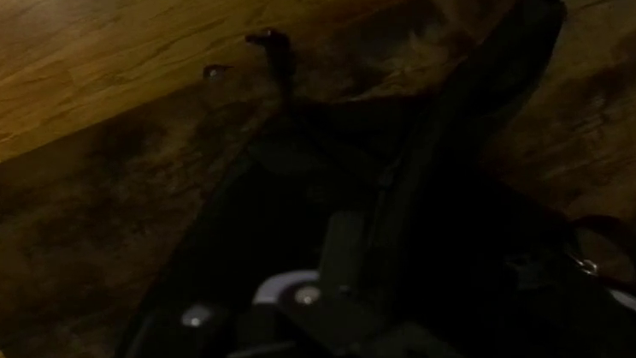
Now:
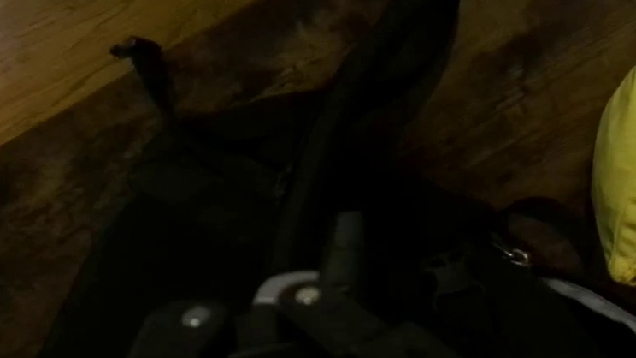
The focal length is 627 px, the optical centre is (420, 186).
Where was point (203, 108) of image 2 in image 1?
[316, 96]
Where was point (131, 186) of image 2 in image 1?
[248, 156]
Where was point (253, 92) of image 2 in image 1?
[362, 88]
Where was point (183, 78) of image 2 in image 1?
[303, 68]
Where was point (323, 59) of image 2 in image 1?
[428, 67]
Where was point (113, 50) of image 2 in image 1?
[248, 37]
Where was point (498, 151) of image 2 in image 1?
[572, 169]
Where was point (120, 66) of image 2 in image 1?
[252, 51]
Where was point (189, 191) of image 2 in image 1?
[300, 168]
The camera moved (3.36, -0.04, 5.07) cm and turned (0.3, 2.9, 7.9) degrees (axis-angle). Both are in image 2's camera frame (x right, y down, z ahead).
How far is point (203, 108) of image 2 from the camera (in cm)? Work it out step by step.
In image 1: (316, 96)
Lens distortion: small
Without the rotation = (316, 96) rotated by (-0.3, -2.9, -7.9) degrees = (272, 116)
Disparity in x = 272 - 203 = 69 px
Pixels from centre = 272 - 420 = -148 px
Depth = (focal length · move right - pixels from centre · move ahead) / disparity = (627 · 3.36 - (-148) · 5.07) / 69 = (2106.72 - (-750.36)) / 69 = 2857.08 / 69 = 41.4 cm
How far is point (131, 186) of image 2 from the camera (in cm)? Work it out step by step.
In image 1: (248, 156)
Lens distortion: small
Without the rotation = (248, 156) rotated by (-0.3, -2.9, -7.9) degrees = (211, 185)
Disparity in x = 211 - 131 = 80 px
Pixels from centre = 211 - 420 = -209 px
Depth = (focal length · move right - pixels from centre · move ahead) / disparity = (627 · 3.36 - (-209) · 5.07) / 80 = (2106.72 - (-1059.63)) / 80 = 3166.35 / 80 = 39.6 cm
